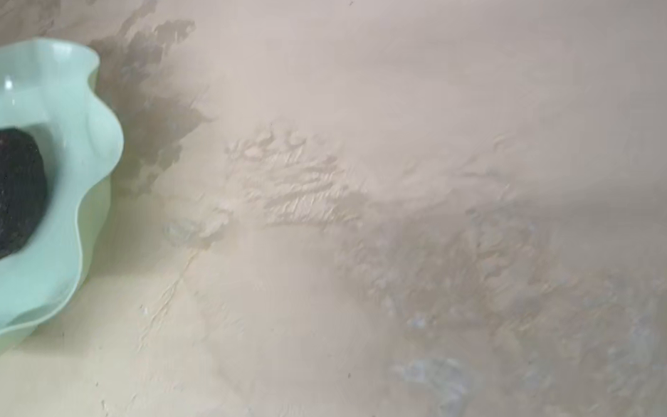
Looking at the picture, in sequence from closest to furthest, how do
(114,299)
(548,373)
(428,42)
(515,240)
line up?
1. (548,373)
2. (515,240)
3. (114,299)
4. (428,42)

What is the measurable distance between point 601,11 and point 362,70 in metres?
0.12

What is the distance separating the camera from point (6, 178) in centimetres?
28.0

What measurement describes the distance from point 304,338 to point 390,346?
0.04m

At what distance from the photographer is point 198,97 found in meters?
0.33

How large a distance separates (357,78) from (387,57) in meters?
0.02

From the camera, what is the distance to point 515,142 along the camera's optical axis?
265mm

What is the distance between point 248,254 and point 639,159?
18.9 centimetres

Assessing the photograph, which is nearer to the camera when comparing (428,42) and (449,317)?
(449,317)

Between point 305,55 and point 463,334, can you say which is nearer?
point 463,334

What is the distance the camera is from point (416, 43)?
30.3 centimetres

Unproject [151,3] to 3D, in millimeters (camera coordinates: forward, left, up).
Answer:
(383, 154, 162)

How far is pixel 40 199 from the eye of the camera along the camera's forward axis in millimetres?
304

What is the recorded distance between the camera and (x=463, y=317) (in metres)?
0.23

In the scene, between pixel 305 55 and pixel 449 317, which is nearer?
pixel 449 317

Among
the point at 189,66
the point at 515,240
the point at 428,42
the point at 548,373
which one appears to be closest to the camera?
the point at 548,373

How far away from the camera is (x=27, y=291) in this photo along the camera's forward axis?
0.29 metres

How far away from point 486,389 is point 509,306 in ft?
0.12

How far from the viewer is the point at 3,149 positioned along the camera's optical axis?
0.28m

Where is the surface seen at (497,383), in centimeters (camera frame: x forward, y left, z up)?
(22.1, -6.6, -6.9)

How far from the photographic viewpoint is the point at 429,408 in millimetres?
222

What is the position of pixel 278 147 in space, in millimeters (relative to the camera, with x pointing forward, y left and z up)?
(294, 36, 35)

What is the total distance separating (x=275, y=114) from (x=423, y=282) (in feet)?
0.44
